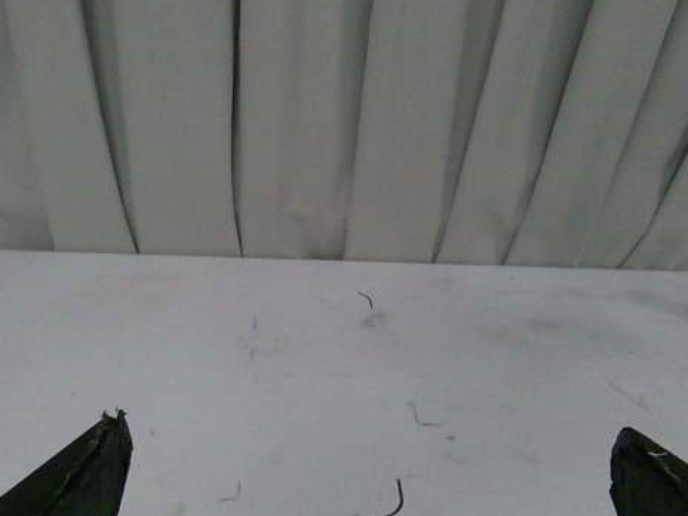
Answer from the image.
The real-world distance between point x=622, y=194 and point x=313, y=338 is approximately 37cm.
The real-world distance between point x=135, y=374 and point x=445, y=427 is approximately 27cm.
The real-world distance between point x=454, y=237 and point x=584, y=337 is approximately 18cm.
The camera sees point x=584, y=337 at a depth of 60cm.
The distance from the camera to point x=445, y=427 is 47cm.
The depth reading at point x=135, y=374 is 50cm.
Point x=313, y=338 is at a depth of 56cm.
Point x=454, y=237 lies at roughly 69cm from the camera.
